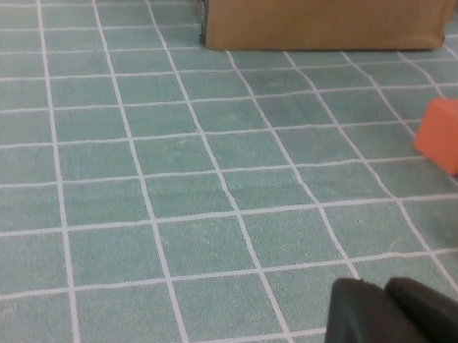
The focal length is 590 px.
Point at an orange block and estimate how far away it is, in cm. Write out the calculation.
Pixel: (441, 142)
Edge pixels: (441, 98), (441, 167)
Apparent size = 167 - 98 = 69 px
Actual size: about 4.2 cm
Distance from the camera = focal length * actual size / apparent size = 590 * 4.2 / 69 = 35.9 cm
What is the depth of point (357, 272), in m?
0.31
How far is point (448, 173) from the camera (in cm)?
37.1
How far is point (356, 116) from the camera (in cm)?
42.2
